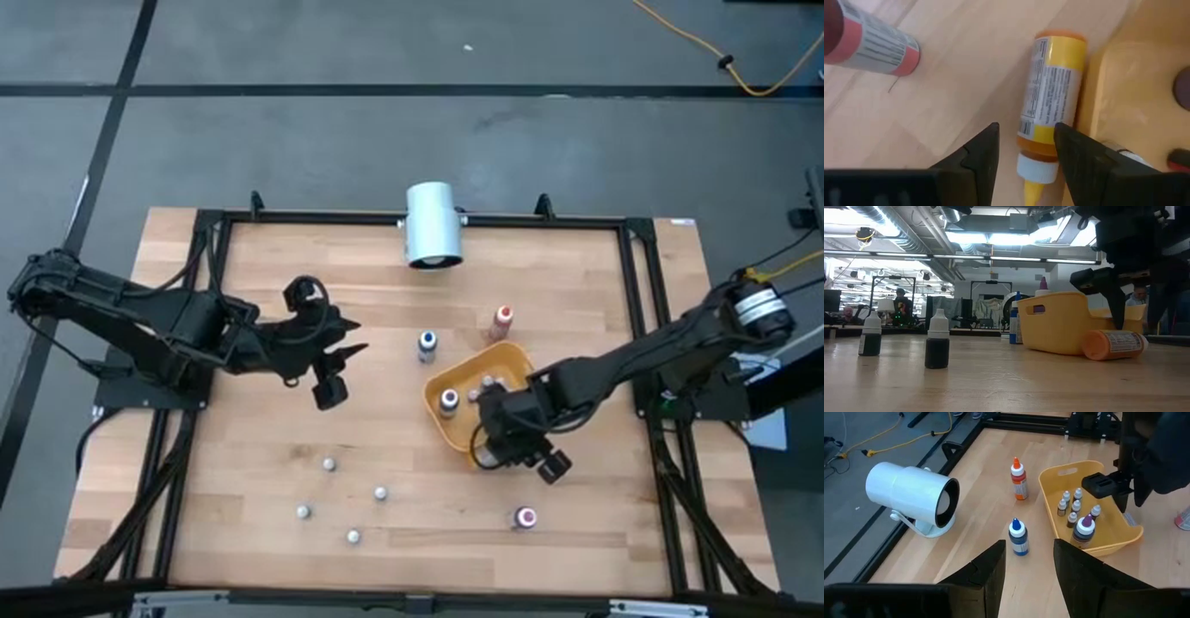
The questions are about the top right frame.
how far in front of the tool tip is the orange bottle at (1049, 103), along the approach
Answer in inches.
0.4

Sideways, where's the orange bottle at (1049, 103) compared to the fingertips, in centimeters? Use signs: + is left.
-1.6

